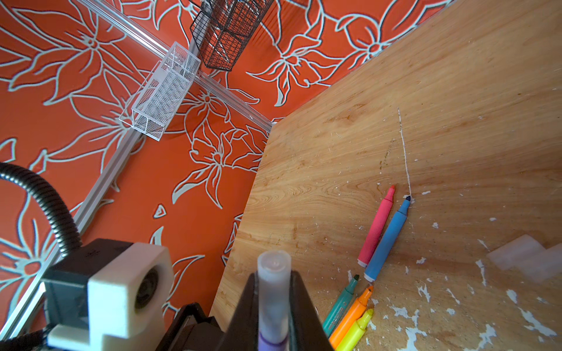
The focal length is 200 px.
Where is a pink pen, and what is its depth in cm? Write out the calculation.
Pixel: (371, 242)
Edges: (361, 266), (394, 186)
Size in the image = sqrt((394 - 361)^2 + (266 - 186)^2) = 87 px
True size ≈ 12.3 cm
Depth = focal length * true size / size in the image = 200 * 12.3 / 87 = 28.3 cm
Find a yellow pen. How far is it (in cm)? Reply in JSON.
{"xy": [354, 335], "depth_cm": 25.3}
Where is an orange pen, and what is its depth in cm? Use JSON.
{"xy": [356, 311], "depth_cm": 26.4}
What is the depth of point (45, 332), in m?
0.101
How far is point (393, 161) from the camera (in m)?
0.327
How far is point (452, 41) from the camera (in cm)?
33.4
